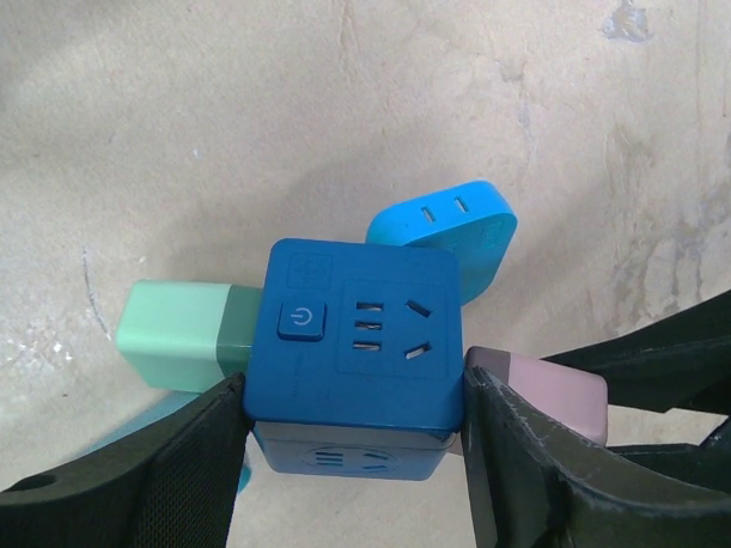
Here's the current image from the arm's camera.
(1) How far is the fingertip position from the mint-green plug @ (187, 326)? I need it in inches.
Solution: 2.2 inches.
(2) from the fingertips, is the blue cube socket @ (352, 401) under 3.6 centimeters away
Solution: Yes.
